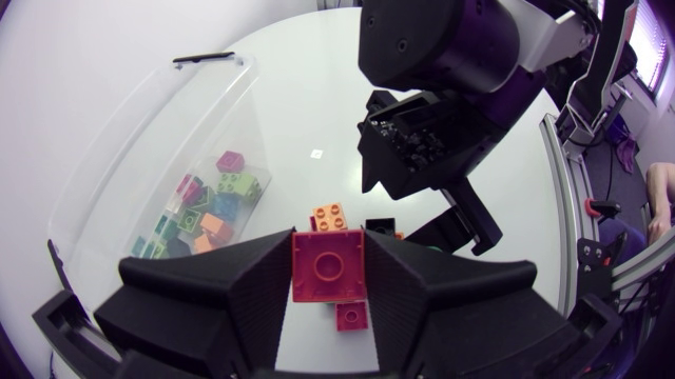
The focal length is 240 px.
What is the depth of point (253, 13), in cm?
72.4
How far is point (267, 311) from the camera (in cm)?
6.2
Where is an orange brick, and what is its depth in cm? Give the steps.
Pixel: (329, 216)
Edge pixels: (316, 221), (342, 215)
Size in the image = √((342 − 316)² + (221 − 215)²) = 27 px
Real size ≈ 2.9 cm
Distance from the camera = focal length × real size ÷ size in the image = 240 × 2.9 ÷ 27 = 25.8 cm
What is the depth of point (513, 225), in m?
0.258
